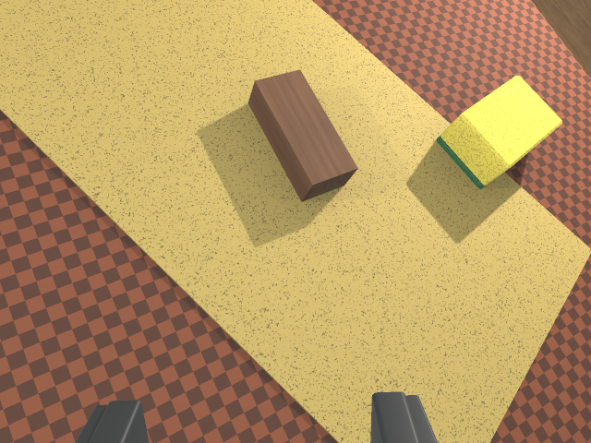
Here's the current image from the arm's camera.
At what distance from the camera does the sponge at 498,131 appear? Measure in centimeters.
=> 39.8
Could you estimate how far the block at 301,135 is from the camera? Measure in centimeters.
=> 35.6
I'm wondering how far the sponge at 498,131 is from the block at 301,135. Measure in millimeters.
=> 169
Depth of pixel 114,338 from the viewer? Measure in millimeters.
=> 296
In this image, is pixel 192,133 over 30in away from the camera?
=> Nope.
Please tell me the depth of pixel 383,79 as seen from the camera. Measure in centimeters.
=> 44.2
